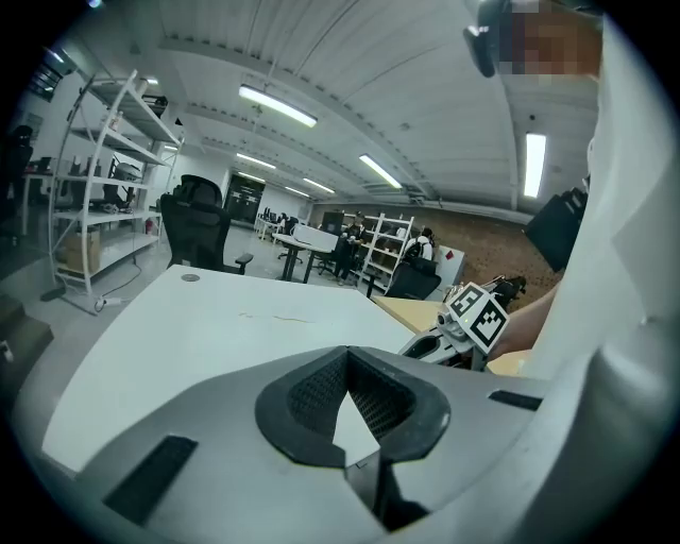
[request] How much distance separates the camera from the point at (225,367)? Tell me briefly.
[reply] Somewhere near 7.7in.
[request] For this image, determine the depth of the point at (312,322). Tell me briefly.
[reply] 16.5in from the camera.
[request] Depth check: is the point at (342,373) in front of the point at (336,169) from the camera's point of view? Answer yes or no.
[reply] yes
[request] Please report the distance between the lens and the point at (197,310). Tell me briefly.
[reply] Roughly 10.9in from the viewpoint.
